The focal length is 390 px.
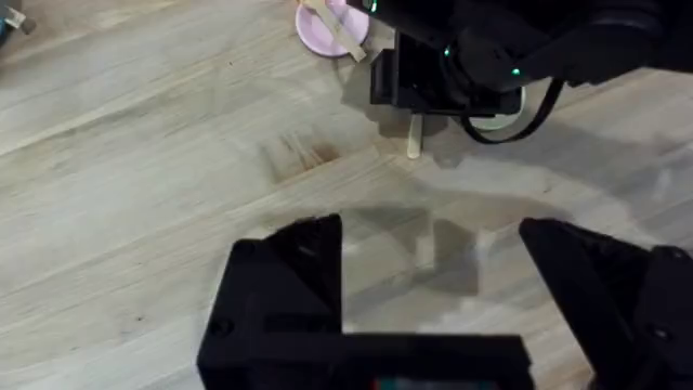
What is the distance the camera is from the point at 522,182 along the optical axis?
427mm

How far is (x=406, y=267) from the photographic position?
413 millimetres

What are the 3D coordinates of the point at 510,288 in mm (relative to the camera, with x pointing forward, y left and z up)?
(414, -176, -94)

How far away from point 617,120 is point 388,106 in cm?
25.7

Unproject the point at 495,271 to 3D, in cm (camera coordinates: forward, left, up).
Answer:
(41.6, -16.0, -7.6)

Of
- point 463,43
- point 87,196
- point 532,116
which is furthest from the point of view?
point 532,116

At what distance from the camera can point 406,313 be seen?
16.05 inches

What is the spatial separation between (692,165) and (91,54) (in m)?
0.668

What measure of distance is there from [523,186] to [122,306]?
43.6 cm

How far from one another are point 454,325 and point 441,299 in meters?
0.029

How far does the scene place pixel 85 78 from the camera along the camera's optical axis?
0.422m

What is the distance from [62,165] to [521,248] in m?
0.491

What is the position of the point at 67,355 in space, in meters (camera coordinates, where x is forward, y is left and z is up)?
(0.393, 0.275, -0.156)

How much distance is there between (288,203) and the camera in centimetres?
41.6

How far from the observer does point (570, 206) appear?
1.398 feet

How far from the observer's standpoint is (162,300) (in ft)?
1.317

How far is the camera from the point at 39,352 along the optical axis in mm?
393

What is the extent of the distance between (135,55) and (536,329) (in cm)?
51.6

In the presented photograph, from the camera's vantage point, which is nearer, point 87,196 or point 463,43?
point 463,43

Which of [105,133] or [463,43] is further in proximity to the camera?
[105,133]

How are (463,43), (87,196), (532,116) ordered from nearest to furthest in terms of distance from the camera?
(463,43) < (87,196) < (532,116)

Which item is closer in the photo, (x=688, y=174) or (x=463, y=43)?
(x=463, y=43)

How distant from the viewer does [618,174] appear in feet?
1.417
